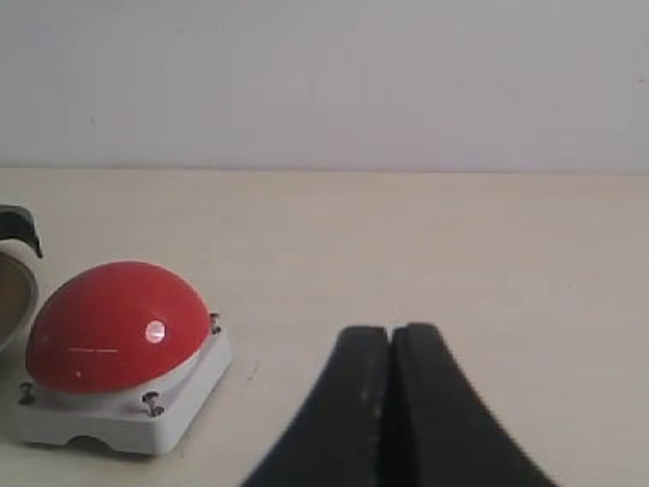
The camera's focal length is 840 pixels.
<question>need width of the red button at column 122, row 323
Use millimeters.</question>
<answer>86 millimeters</answer>
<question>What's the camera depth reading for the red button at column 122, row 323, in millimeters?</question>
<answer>409 millimeters</answer>
